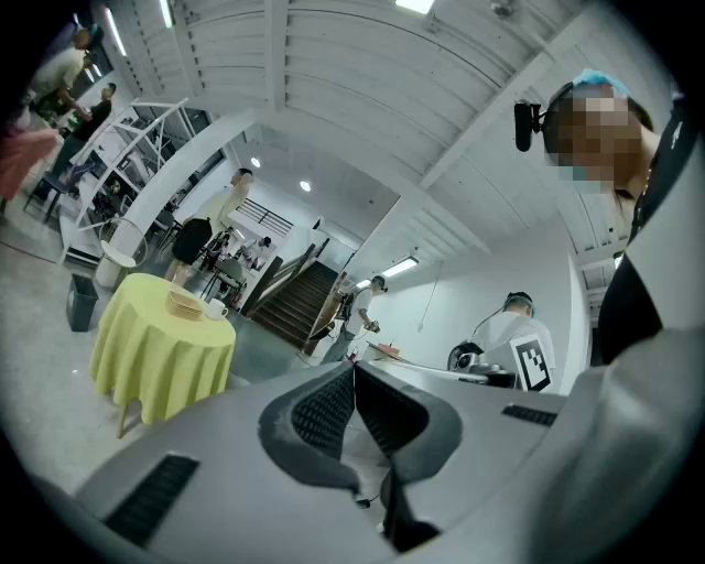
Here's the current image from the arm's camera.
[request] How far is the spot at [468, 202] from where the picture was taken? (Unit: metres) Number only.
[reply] 1.57
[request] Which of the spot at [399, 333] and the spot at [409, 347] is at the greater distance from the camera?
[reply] spot at [399, 333]
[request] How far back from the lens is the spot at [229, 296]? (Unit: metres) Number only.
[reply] 2.86
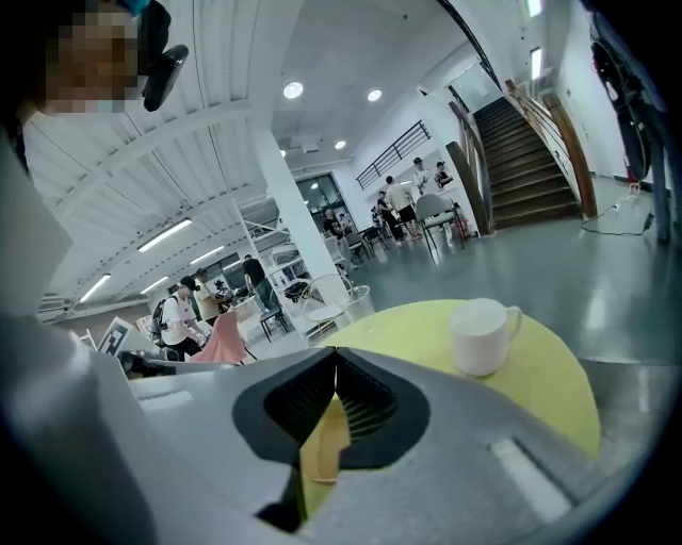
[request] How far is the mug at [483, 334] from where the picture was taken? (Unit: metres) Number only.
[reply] 0.15
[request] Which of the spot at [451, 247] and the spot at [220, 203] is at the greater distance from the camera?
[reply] spot at [220, 203]
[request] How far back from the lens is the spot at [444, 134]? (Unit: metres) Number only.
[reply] 1.53
